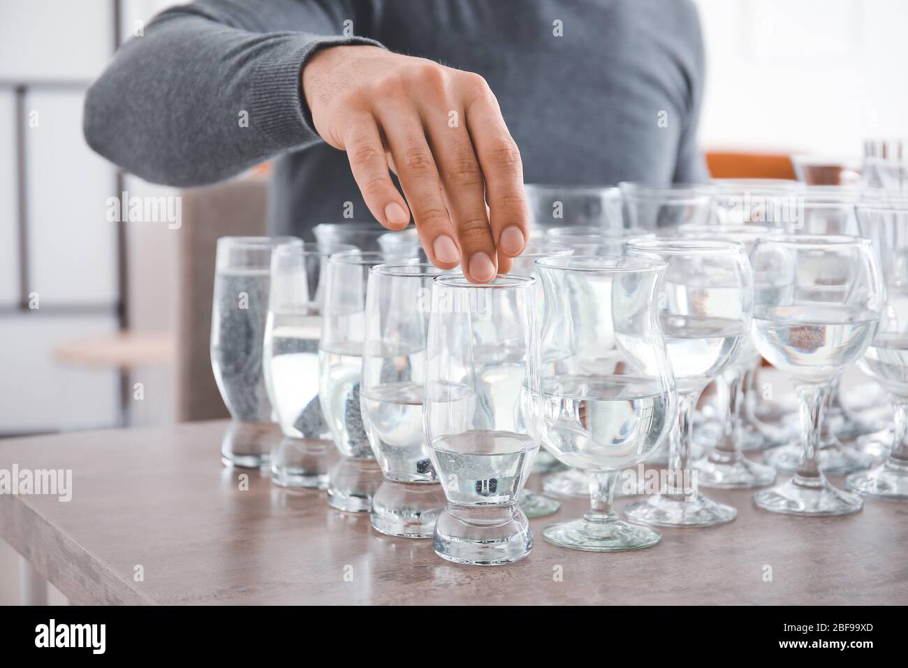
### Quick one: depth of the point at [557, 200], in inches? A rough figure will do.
42 inches from the camera.

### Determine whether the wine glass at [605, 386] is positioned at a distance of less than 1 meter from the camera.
yes

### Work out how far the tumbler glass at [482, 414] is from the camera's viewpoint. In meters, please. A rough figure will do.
Looks like 0.79 meters.

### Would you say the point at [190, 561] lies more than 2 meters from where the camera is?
no

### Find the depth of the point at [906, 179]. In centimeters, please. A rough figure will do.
That's 108 centimeters.

